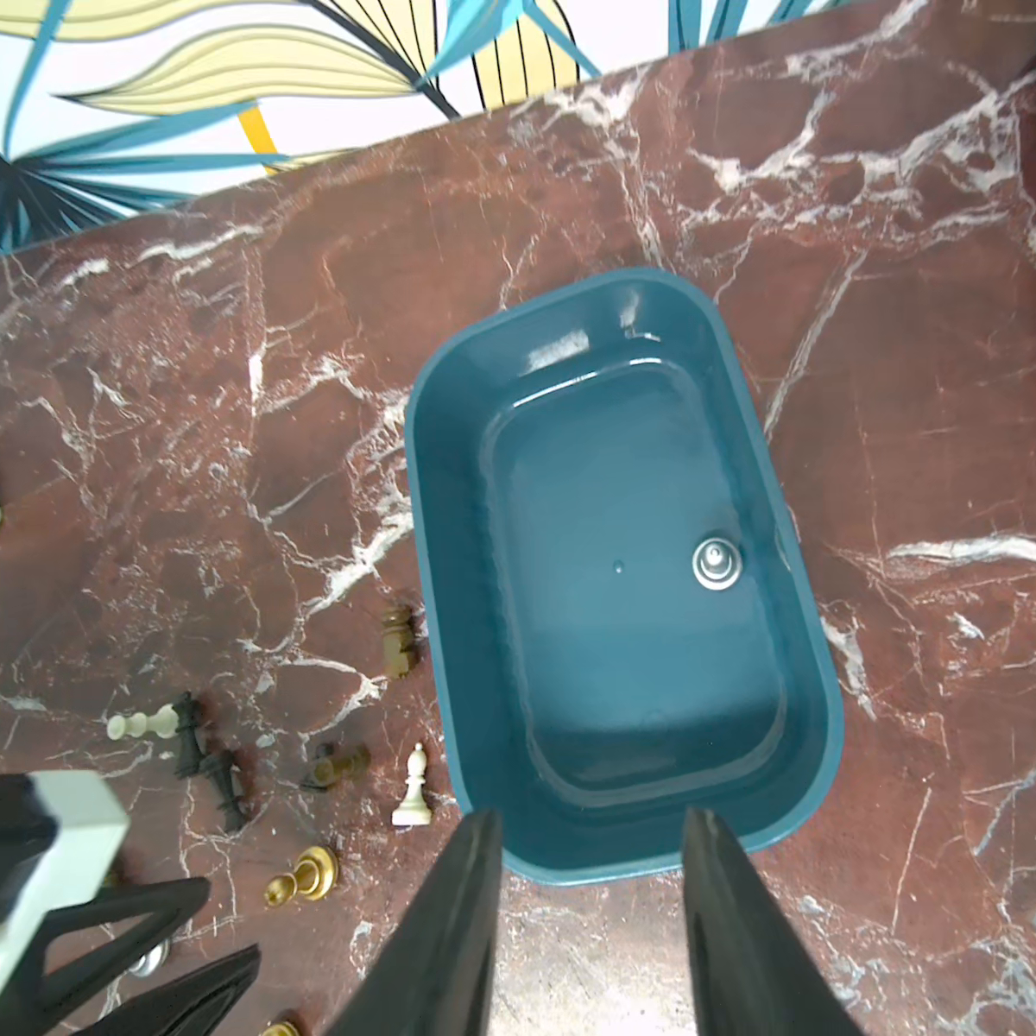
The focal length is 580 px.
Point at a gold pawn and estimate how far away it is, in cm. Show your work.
Position in the image: (311, 879)
Endpoints: (277, 906), (333, 857)
Size in pixels = sqrt((333 - 277)^2 + (906 - 857)^2) = 74 px
Real size ≈ 4.2 cm
Distance from the camera = focal length * real size / size in pixels = 580 * 4.2 / 74 = 32.9 cm
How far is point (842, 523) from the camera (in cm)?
30.0
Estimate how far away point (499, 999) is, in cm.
29.1
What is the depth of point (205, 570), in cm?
39.2
